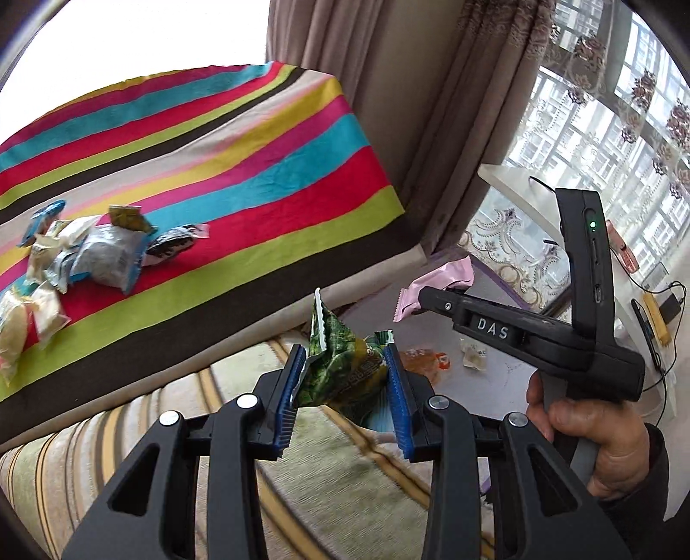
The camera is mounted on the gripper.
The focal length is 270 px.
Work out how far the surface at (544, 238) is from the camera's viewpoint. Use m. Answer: 0.865 m
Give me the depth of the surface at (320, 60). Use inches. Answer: 15.2 in
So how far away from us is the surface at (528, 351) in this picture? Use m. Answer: 0.106 m
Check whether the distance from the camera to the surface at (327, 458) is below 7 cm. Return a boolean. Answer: false
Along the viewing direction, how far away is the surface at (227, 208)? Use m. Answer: 0.309 m
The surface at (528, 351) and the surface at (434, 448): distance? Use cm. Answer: 8.0 cm
